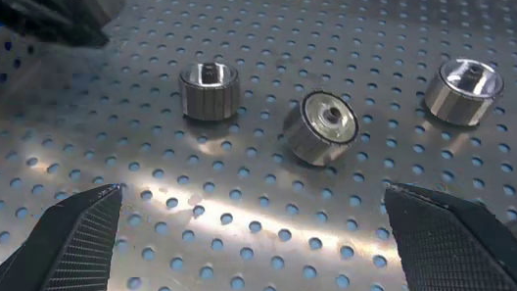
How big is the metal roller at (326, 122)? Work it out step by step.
Actual span: about 4.2 cm
Edges: (295, 153), (346, 103)
Span in pixels = sqrt((346 - 295)^2 + (153 - 103)^2) = 71 px
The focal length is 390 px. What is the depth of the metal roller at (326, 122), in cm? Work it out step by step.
Distance from the camera = focal length * actual span / span in pixels = 390 * 4.2 / 71 = 23.1 cm
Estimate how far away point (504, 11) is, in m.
0.320
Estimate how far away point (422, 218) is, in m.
0.085
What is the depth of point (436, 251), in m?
0.080
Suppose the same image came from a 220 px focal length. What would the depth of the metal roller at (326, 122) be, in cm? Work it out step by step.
Distance from the camera = focal length * actual span / span in pixels = 220 * 4.2 / 71 = 13.0 cm
